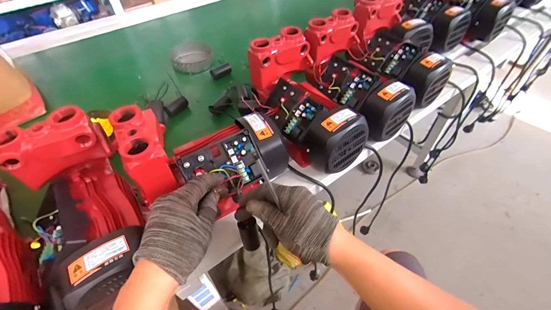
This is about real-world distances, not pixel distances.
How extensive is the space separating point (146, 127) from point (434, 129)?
1.261m

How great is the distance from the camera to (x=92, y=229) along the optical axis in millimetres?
358

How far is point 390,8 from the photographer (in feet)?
2.197

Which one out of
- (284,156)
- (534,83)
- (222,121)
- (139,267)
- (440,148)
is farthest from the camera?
(534,83)

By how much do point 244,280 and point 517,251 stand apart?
46.55 inches

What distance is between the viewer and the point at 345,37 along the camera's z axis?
59.9 cm

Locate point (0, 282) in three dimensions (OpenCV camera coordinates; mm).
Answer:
(-359, 166, 349)

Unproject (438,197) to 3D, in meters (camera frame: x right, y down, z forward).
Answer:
(0.873, 0.226, 1.427)

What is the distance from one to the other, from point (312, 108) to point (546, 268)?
1354mm

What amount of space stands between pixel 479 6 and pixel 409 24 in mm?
347

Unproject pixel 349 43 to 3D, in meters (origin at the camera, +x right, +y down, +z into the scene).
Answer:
(0.170, -0.257, 0.617)

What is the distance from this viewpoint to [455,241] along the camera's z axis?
1.250m

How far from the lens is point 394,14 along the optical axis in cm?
67.1

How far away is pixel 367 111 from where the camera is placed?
1.832ft

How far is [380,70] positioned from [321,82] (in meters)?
0.160

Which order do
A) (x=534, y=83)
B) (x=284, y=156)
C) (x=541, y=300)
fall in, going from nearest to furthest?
(x=284, y=156) → (x=541, y=300) → (x=534, y=83)

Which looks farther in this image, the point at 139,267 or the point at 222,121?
the point at 222,121

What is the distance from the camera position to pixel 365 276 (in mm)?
317

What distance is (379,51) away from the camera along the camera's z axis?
25.98 inches

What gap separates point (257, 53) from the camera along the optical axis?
49.2 cm

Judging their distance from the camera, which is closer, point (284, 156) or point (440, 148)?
point (284, 156)

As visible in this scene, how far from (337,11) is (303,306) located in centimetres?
100.4

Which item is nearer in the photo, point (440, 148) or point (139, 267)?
point (139, 267)
